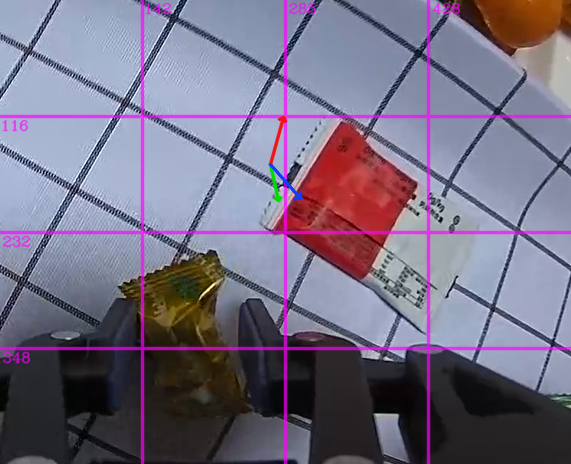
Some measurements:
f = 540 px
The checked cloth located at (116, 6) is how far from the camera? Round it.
17 centimetres
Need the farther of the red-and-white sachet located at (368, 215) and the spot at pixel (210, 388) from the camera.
the red-and-white sachet located at (368, 215)
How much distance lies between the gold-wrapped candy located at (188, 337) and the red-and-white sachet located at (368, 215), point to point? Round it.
8 centimetres
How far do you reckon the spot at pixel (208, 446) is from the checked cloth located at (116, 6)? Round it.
16 centimetres
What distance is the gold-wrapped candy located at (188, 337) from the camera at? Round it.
15 centimetres
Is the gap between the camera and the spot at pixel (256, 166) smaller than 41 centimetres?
yes
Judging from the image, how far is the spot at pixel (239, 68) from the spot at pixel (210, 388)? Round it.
11 centimetres
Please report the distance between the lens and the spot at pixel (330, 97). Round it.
19 centimetres
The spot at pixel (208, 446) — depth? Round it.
17 centimetres
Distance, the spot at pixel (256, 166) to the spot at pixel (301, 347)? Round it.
9 centimetres
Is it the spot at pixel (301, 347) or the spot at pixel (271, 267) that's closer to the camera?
the spot at pixel (301, 347)
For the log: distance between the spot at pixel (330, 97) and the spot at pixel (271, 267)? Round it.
7 centimetres
